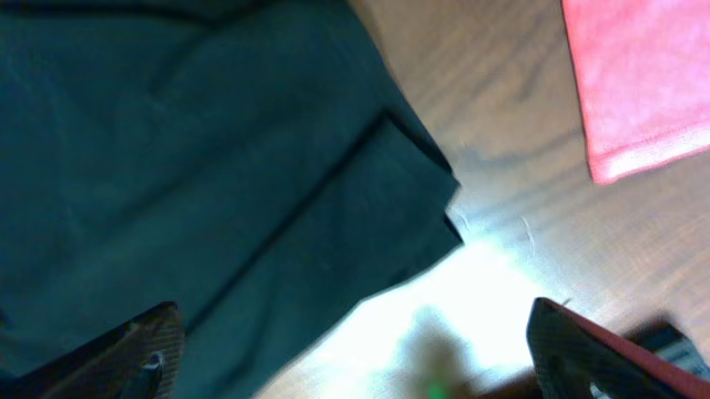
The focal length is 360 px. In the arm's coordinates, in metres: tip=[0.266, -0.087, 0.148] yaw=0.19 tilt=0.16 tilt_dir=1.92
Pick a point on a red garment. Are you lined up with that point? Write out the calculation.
Red garment: at (639, 40)
Spot straight below the gripper: (359, 186)
Gap right in the image: about 0.169 m
Gap up in the image: about 0.095 m
Image right, in the arm's axes = (cos(yaw), sin(yaw)) = (cos(0.19), sin(0.19)) = (0.982, 0.189)
Image up, in the arm's axes = (-sin(yaw), cos(yaw)) = (-0.189, 0.982)
Move = gap right * image right + gap up * image up = 0.169 * (0.982, 0.189) + 0.095 * (-0.189, 0.982) = (0.148, 0.125) m
Target = tip + move = (0.266, -0.087) + (0.148, 0.125) = (0.414, 0.038) m
Length of the move = sqrt(0.148^2 + 0.125^2) = 0.194 m
Lined up (within 0.02 m)? 0.194 >= 0.02, so no
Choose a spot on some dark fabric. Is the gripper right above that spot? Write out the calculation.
Dark fabric: at (227, 182)
Spot straight below the gripper: (359, 186)
Gap right in the image: about -0.093 m
Gap up in the image: about 0.003 m
Image right, in the arm's axes = (cos(yaw), sin(yaw)) = (cos(0.19), sin(0.19)) = (0.982, 0.189)
Image up, in the arm's axes = (-sin(yaw), cos(yaw)) = (-0.189, 0.982)
Move = gap right * image right + gap up * image up = -0.093 * (0.982, 0.189) + 0.003 * (-0.189, 0.982) = (-0.092, -0.015) m
Target = tip + move = (0.266, -0.087) + (-0.092, -0.015) = (0.174, -0.102) m
Length of the move = sqrt((-0.092)^2 + (-0.015)^2) = 0.093 m
Lined up (within 0.02 m)? 0.093 >= 0.02, so no
